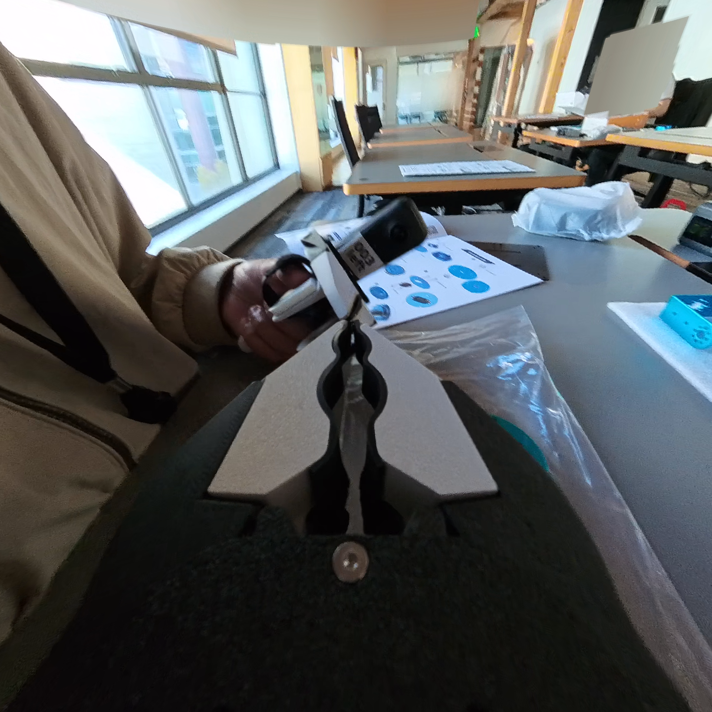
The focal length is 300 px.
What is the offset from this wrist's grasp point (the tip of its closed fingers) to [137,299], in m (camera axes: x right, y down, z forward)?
(-0.216, -0.041, 0.144)

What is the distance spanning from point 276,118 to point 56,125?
491.3cm

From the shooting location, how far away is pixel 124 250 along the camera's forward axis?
0.300 meters

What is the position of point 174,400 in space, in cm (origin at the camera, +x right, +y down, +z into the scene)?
(-15.7, 3.9, 25.9)

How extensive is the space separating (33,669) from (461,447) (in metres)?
0.226

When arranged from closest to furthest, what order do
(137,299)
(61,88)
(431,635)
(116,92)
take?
1. (431,635)
2. (137,299)
3. (61,88)
4. (116,92)

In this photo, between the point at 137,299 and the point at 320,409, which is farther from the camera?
the point at 137,299

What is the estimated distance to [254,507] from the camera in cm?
6.2

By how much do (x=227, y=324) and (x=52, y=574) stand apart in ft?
0.662

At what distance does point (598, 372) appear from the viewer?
266 millimetres

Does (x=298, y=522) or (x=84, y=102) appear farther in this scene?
(x=84, y=102)

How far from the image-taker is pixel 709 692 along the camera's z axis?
0.404 feet

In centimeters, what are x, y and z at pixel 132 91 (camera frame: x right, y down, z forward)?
(-149.7, -177.0, 199.8)

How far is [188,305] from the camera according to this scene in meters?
0.292

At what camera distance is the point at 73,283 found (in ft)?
0.625

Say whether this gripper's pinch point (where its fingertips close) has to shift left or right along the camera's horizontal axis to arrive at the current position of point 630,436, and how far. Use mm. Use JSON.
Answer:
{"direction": "right", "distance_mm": 199}

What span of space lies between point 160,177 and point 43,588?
9.542 feet

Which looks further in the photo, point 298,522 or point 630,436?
point 630,436

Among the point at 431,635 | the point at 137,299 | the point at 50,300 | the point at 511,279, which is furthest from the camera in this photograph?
the point at 511,279

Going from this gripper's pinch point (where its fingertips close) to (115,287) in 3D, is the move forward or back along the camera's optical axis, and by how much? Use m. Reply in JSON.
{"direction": "forward", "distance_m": 0.069}

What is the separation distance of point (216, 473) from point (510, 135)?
195.47 inches

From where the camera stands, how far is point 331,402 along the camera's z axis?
0.104 m

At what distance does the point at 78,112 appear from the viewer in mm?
1675

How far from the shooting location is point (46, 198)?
197mm

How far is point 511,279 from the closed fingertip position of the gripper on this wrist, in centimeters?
34.7

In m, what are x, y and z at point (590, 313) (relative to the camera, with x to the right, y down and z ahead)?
(0.266, -0.048, 0.339)

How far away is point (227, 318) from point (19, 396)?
0.150m
